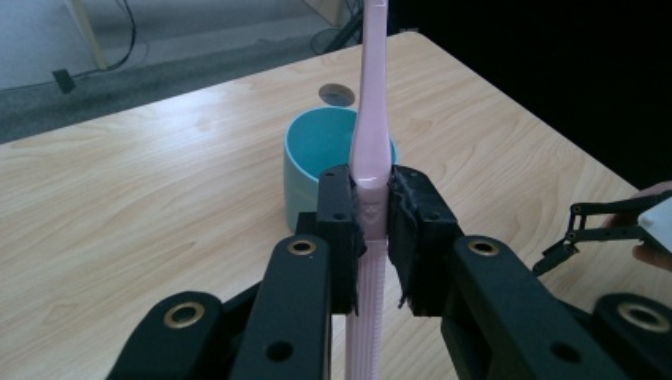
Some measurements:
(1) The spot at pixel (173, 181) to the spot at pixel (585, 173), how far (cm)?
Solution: 51.1 centimeters
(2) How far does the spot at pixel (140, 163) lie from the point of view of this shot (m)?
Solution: 0.339 meters
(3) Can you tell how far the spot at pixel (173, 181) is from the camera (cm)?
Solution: 33.3 centimeters
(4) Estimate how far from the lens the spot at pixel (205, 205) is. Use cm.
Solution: 32.4 centimeters
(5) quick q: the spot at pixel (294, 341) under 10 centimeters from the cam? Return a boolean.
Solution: True
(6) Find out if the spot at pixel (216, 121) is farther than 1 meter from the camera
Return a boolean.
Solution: False
